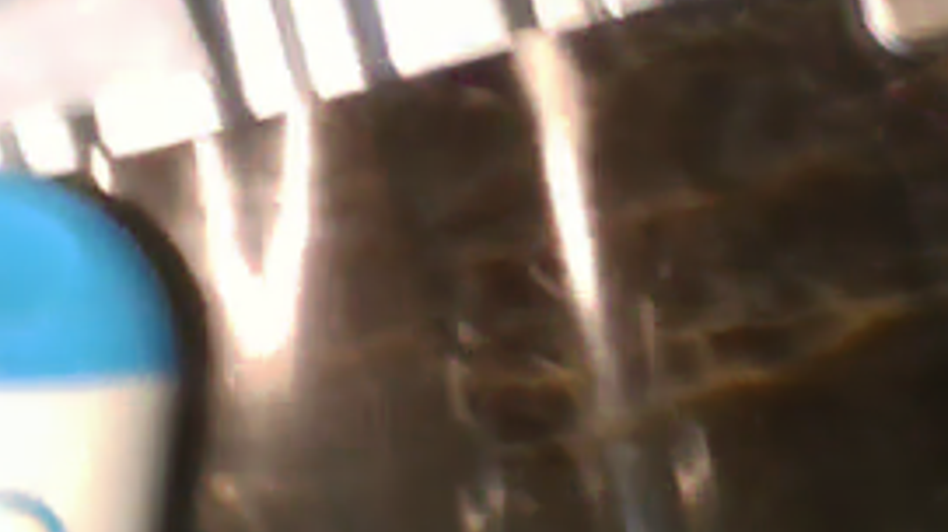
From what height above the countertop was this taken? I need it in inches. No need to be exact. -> Approx. 16 in
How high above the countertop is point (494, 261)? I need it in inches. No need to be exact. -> Approx. 0 in
